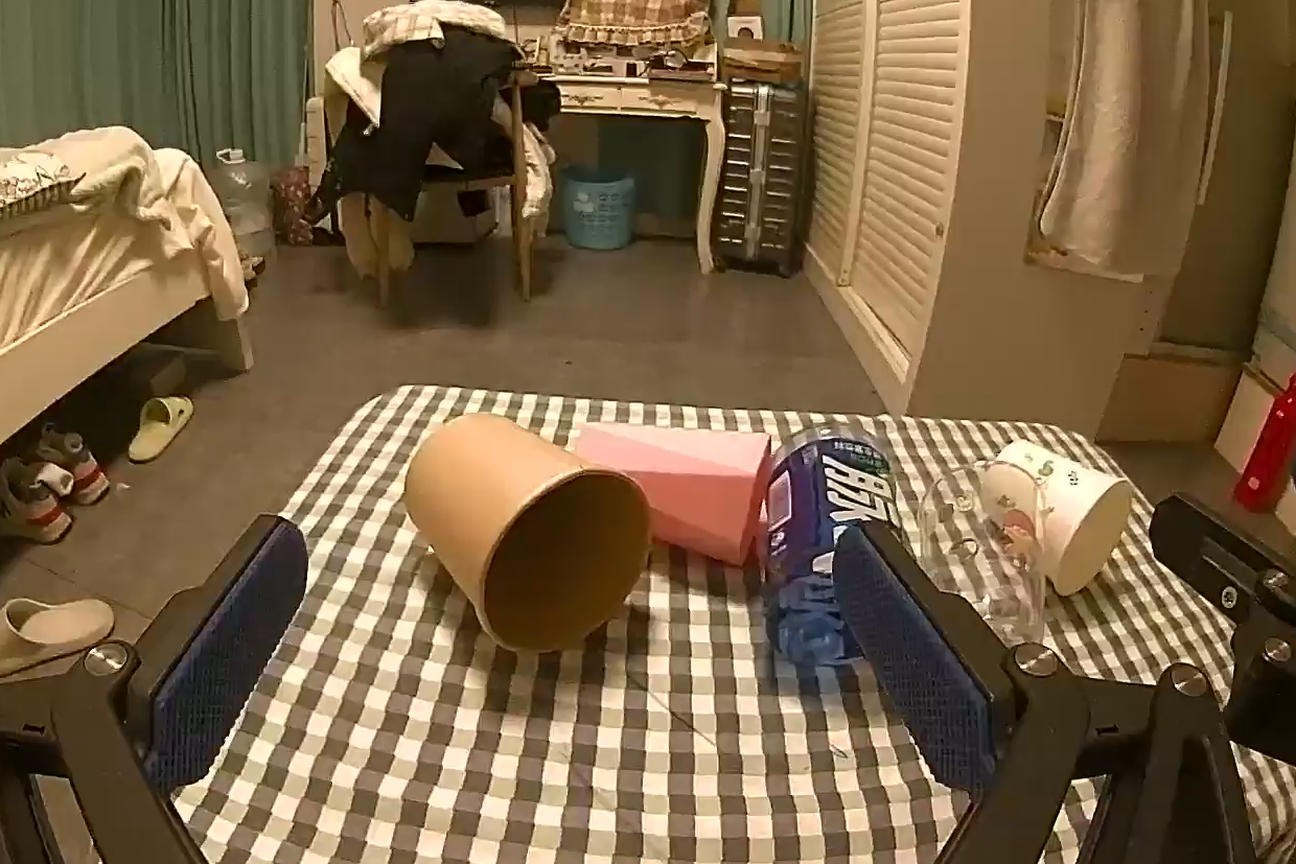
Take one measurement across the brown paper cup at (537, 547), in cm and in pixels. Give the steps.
Physical size: about 11.1 cm
Edges: (406, 486), (629, 591)
Size in pixels = sqrt((629 - 406)^2 + (591 - 486)^2) = 246 px
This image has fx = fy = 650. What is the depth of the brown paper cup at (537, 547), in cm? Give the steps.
Distance = focal length * physical size / size in pixels = 650 * 11.1 / 246 = 29.3 cm
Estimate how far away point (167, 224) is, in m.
1.166
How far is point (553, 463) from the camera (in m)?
0.244
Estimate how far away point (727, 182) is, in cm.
224.6
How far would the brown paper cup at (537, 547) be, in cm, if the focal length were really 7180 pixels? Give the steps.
Distance = focal length * physical size / size in pixels = 7180 * 11.1 / 246 = 324.0 cm
